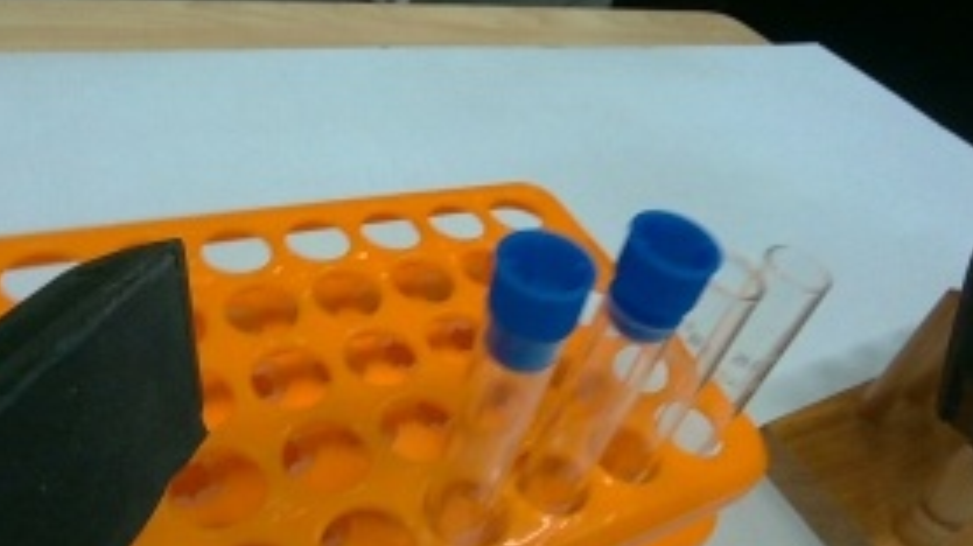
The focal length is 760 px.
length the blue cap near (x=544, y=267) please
2.2 cm.
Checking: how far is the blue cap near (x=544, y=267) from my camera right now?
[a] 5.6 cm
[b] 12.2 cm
b
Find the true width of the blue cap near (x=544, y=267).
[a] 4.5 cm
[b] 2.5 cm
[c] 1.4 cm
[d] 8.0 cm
c
